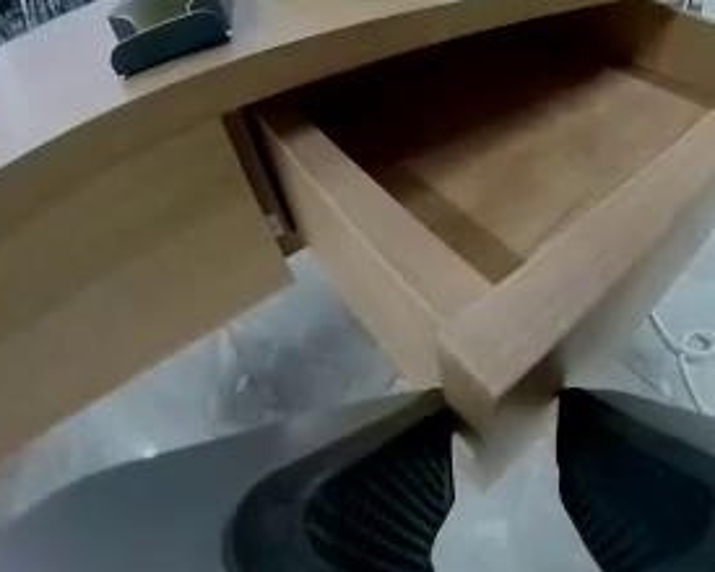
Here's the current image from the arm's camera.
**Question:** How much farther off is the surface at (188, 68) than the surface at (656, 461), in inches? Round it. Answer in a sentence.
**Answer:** The surface at (188, 68) is 2 inches farther back.

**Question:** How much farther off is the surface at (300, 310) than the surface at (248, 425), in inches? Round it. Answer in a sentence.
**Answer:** The surface at (300, 310) is 4 inches farther back.

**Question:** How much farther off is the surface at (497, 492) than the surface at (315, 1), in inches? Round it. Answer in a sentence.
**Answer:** The surface at (497, 492) is 10 inches farther back.

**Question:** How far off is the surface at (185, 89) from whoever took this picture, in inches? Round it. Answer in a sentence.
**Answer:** I'd estimate 5 inches.

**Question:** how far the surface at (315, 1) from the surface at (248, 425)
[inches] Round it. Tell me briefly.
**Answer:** ~21 inches

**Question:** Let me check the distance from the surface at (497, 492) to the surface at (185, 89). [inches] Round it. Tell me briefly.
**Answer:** 19 inches

